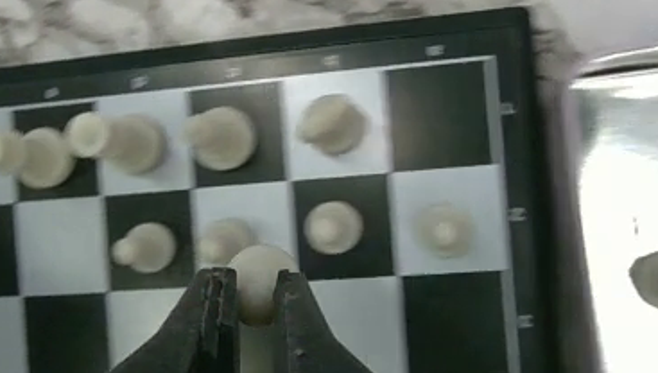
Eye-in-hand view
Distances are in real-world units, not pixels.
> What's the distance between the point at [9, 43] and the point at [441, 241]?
Roughly 0.171 m.
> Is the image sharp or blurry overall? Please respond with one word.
Blurry
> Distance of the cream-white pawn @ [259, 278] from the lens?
Roughly 0.149 m.
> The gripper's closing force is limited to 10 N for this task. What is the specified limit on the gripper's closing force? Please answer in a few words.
A limit of 10 N
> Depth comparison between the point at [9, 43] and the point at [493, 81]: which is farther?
The point at [9, 43] is the more distant one.
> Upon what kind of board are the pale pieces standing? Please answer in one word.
Chessboard
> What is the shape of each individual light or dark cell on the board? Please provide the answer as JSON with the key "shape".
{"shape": "square"}
